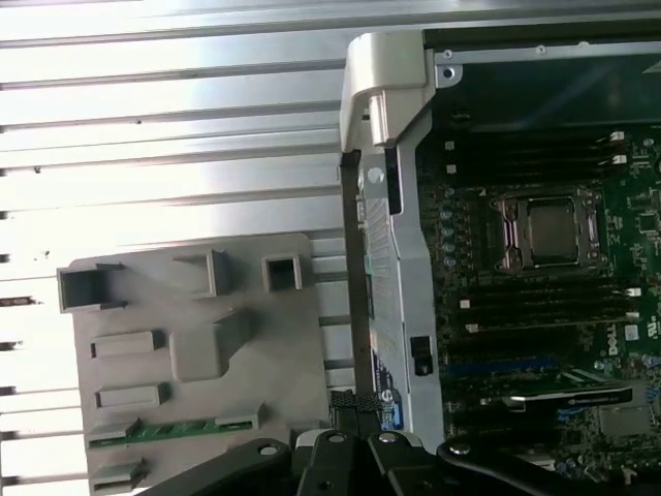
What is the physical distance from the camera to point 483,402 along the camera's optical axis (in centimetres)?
29.3

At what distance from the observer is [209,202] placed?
0.375m

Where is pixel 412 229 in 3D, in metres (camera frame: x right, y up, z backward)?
(0.045, 0.013, -0.221)

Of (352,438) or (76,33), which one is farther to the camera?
(76,33)

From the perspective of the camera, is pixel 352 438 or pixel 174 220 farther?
pixel 174 220

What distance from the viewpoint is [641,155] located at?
0.366m

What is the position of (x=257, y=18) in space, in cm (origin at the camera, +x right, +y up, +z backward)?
(-6.7, 22.2, -38.2)

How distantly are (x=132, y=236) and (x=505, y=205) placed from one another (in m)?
0.335

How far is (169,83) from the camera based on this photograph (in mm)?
378

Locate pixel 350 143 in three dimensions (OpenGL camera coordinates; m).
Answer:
(0.016, 0.081, -0.301)

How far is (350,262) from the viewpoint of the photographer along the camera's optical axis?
0.358 metres

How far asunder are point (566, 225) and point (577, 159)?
6.1 centimetres

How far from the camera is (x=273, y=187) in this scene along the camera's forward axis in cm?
37.6

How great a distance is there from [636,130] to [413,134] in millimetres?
277

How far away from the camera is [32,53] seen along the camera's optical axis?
37.8cm

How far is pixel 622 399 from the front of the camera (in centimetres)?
28.9

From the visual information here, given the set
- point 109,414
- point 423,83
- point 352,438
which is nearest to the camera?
point 352,438

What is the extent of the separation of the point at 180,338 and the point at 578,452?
35.2cm

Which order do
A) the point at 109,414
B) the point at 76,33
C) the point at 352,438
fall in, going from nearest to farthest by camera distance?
the point at 352,438
the point at 109,414
the point at 76,33

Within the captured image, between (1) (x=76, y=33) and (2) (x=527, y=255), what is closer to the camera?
(2) (x=527, y=255)

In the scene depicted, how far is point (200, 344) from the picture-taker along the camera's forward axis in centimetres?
22.7

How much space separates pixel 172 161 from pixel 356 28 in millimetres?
213

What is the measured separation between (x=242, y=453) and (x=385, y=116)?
0.173 meters
